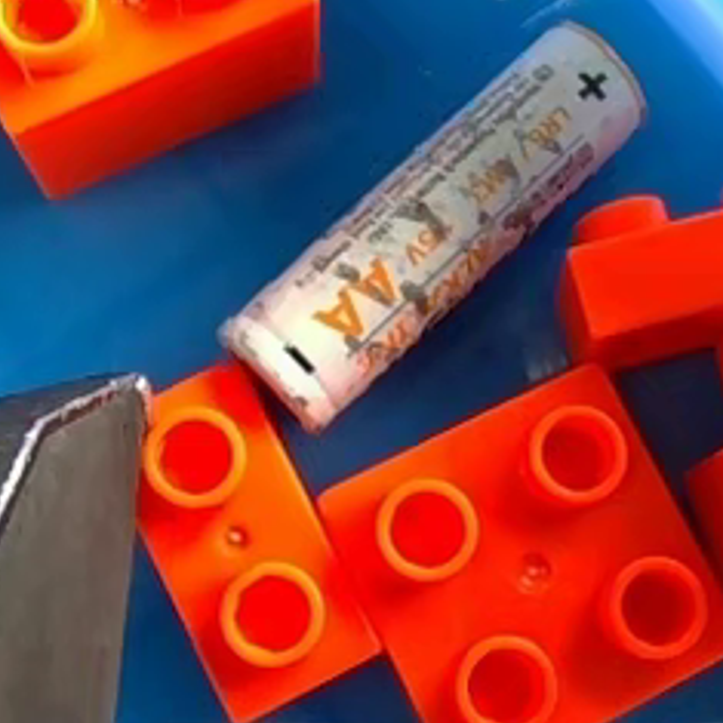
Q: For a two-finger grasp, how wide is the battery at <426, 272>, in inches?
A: Roughly 0.5in.
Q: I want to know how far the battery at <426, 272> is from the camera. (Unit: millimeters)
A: About 113mm from the camera.
